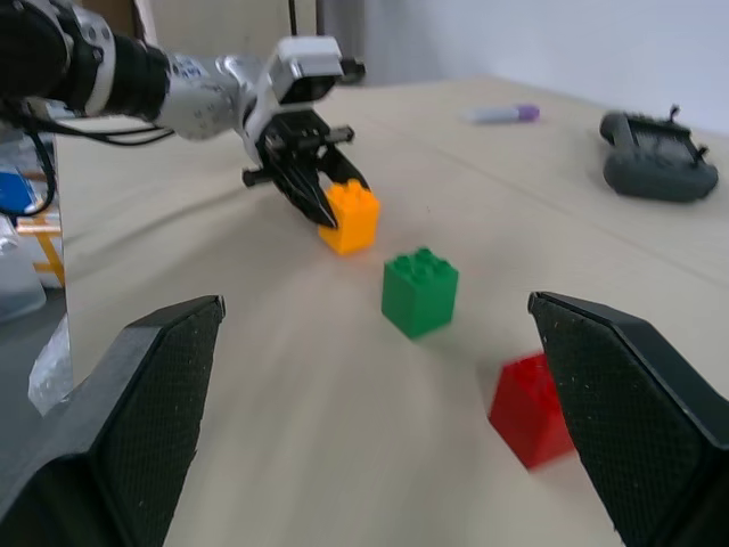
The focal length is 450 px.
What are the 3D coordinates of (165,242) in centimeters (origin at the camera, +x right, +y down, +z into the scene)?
(-14.9, -2.4, 35.0)

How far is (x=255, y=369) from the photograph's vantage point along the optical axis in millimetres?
244

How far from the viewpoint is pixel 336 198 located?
321mm

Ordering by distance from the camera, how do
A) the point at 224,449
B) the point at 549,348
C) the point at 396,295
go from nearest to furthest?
1. the point at 549,348
2. the point at 224,449
3. the point at 396,295

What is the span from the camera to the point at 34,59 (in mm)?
254

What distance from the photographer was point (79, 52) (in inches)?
10.90

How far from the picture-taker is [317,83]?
0.316 metres

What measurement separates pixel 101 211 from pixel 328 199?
21.0cm

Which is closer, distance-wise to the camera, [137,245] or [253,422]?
[253,422]

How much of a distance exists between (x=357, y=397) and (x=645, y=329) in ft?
0.563

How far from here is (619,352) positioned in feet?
0.233

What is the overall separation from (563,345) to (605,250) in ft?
0.978

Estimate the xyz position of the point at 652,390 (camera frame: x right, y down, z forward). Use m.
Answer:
(0.042, 0.017, 0.064)

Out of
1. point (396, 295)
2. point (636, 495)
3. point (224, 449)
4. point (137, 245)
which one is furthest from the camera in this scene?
point (137, 245)

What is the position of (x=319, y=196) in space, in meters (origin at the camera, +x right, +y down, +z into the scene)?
(-0.027, -0.054, 0.324)

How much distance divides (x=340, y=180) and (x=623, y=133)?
1.098ft

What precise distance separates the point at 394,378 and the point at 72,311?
20.5 cm

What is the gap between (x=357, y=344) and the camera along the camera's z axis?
10.27 inches

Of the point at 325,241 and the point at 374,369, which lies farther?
the point at 325,241

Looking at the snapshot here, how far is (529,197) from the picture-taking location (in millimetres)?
425

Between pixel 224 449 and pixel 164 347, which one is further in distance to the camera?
pixel 224 449

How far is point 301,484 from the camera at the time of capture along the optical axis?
191 millimetres

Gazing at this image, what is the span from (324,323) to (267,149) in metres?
0.154
